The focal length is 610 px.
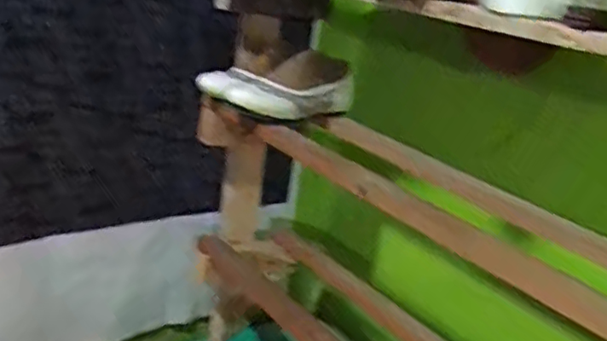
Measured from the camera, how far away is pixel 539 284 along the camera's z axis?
120.5 centimetres

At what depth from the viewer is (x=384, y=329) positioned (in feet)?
4.173

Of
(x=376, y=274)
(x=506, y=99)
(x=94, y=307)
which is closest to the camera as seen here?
(x=506, y=99)

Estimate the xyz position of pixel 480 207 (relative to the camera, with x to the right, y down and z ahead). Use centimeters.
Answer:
(33.7, 7.1, 115.9)

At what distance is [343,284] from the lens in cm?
122.9

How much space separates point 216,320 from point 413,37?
0.616 m

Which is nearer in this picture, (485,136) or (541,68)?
(541,68)

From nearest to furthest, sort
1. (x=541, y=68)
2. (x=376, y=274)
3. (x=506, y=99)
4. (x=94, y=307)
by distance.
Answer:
(x=541, y=68), (x=506, y=99), (x=94, y=307), (x=376, y=274)

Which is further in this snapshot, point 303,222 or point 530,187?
point 303,222

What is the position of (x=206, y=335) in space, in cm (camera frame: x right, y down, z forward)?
(-18.8, 32.0, 118.0)

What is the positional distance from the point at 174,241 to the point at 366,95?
17.42 inches

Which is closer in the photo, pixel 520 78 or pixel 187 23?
pixel 520 78

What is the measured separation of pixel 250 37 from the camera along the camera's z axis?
96.5 centimetres

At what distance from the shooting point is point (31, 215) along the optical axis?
3.228ft

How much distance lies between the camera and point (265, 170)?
1.086 meters

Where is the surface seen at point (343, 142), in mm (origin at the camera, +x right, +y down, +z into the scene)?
(68, -47, 1025)

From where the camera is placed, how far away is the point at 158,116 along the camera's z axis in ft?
3.469

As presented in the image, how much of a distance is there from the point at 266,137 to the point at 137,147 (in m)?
0.251

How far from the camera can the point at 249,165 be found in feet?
3.427

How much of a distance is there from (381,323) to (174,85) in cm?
64.1

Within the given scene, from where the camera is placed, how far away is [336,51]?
42.50 inches

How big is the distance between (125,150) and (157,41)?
0.194 meters

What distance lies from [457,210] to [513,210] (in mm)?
105
